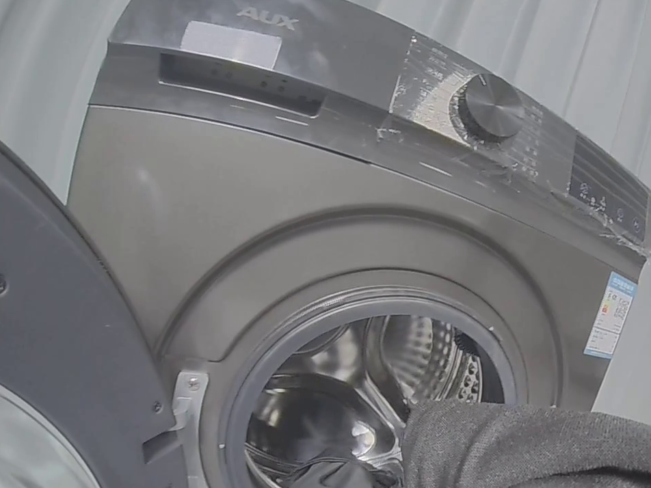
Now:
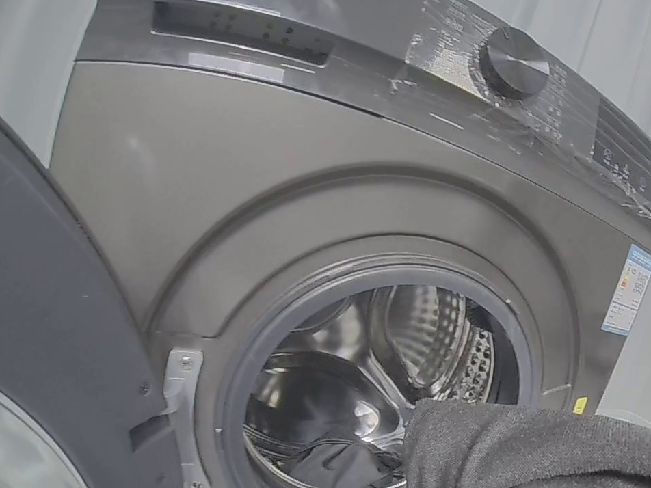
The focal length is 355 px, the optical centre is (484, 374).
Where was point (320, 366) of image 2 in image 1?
[318, 387]
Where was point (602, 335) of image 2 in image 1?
[585, 359]
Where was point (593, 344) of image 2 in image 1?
[576, 368]
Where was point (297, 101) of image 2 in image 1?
[292, 149]
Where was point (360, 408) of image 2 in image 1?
[357, 428]
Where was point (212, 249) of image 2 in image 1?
[219, 281]
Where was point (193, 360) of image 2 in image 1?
[199, 381]
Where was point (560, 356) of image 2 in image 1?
[544, 379]
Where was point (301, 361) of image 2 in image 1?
[301, 382]
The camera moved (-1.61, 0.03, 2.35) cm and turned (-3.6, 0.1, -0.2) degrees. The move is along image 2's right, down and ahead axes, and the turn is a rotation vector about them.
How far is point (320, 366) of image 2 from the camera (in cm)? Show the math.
Same point in image 1: (318, 387)
Lens distortion: too large to triangulate
Depth ≈ 55.6 cm
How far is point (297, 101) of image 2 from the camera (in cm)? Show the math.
Same point in image 1: (292, 149)
Lens distortion: too large to triangulate
Depth ≈ 17.3 cm
